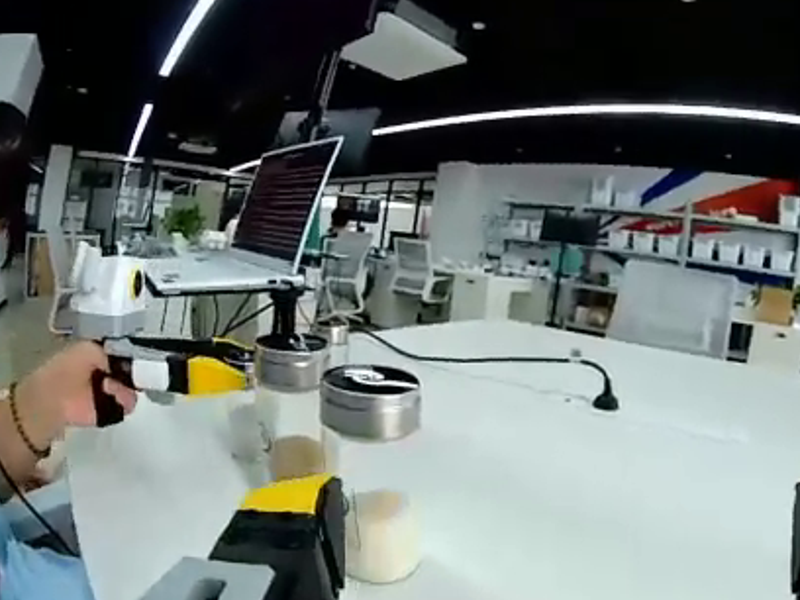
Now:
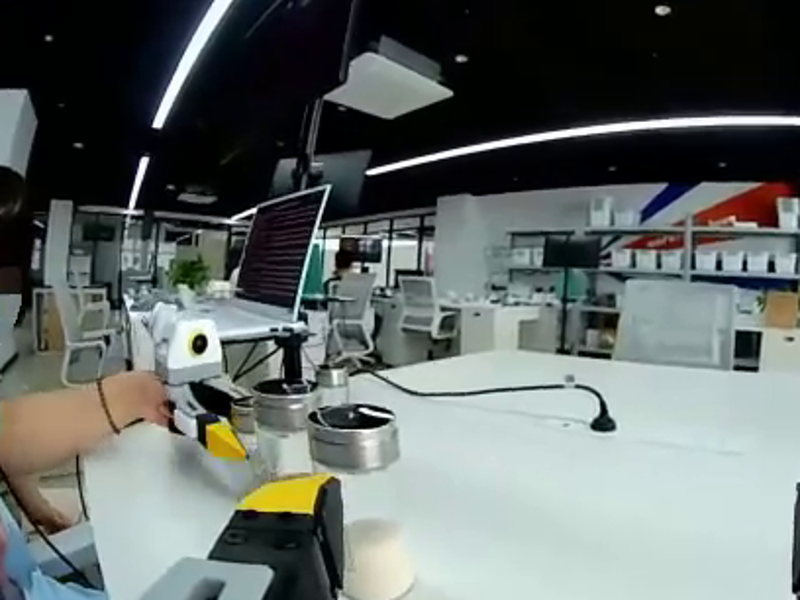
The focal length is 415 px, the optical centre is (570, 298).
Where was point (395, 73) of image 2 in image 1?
[409, 35]
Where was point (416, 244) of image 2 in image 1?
[413, 207]
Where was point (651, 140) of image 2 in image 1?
[660, 124]
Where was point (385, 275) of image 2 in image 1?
[380, 236]
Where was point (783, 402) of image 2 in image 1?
[780, 398]
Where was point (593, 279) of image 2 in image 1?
[588, 256]
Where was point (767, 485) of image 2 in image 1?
[768, 477]
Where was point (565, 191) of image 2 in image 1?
[569, 167]
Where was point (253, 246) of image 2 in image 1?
[256, 197]
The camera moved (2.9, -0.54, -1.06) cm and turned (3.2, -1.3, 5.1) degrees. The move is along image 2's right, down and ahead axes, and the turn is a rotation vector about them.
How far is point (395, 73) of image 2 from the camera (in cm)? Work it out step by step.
Same point in image 1: (409, 35)
Lens distortion: too large to triangulate
Depth by eye ≈ 258.1 cm
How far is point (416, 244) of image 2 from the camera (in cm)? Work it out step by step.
Same point in image 1: (413, 207)
Lens distortion: too large to triangulate
Depth by eye ≈ 546.6 cm
